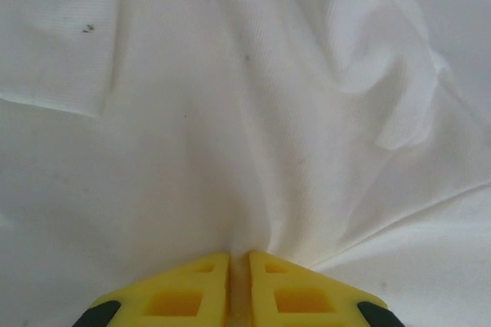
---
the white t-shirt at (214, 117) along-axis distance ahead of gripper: 20 millimetres.
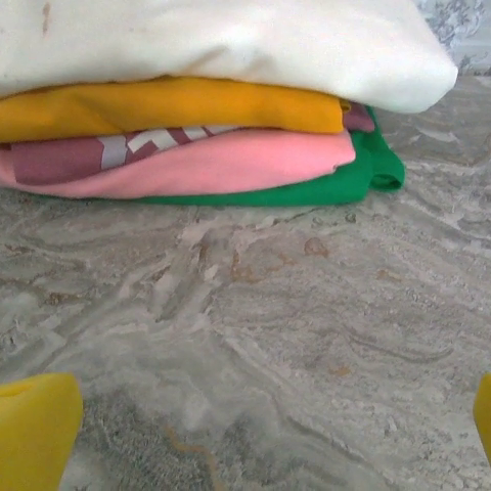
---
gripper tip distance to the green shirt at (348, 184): 167 millimetres.
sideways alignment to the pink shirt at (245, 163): Left 18 millimetres.
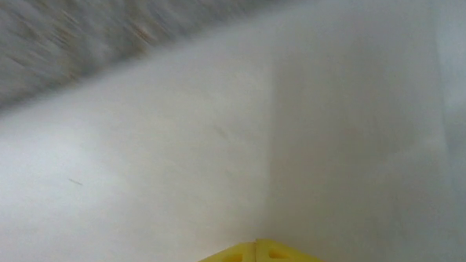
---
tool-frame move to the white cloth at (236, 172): Left 6 millimetres; up 21 millimetres; forward 14 millimetres.
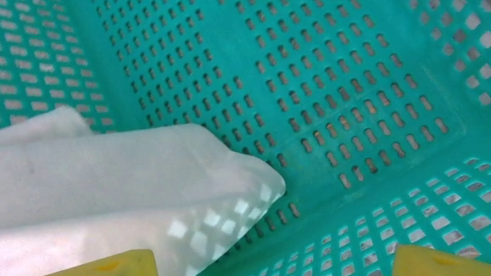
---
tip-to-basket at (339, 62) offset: Right 51 millimetres; up 16 millimetres; forward 187 millimetres.
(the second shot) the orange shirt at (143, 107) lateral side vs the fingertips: Left.
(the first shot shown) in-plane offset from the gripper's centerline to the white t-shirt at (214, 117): Left 7 millimetres; up 40 millimetres.
